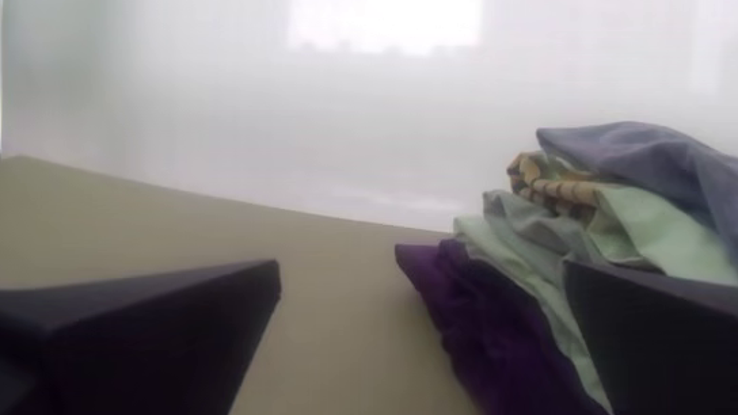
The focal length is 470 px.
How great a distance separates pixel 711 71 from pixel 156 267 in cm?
74.6

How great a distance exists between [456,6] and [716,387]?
630 millimetres

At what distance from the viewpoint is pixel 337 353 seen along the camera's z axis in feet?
1.082

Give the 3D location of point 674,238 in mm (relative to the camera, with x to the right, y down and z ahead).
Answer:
(138, 18, 180)

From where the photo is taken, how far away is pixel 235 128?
2.447ft

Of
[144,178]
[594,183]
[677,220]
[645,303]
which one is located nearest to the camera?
[645,303]

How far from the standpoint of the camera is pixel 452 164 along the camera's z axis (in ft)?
2.171

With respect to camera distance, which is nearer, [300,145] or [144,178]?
[300,145]

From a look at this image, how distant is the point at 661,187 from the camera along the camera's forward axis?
0.675 feet

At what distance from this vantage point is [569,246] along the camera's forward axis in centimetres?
25.1

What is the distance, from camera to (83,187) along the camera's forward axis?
2.062 feet

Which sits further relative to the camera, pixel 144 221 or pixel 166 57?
pixel 166 57

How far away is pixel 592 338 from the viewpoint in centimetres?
9.3

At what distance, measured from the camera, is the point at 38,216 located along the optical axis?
0.503 m

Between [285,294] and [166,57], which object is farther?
[166,57]

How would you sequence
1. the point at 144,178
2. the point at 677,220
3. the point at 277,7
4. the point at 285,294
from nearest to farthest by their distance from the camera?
the point at 677,220 → the point at 285,294 → the point at 277,7 → the point at 144,178

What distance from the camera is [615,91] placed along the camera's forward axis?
0.568 meters

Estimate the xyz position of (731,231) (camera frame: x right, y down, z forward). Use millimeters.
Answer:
(147, 14, 149)

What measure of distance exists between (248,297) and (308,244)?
0.421 metres

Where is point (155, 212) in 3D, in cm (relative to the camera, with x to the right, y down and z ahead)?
(-27.9, 1.2, 56.3)

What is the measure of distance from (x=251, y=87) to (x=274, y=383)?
0.538 meters

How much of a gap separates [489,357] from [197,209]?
1.449 feet

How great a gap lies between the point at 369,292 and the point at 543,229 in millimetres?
192
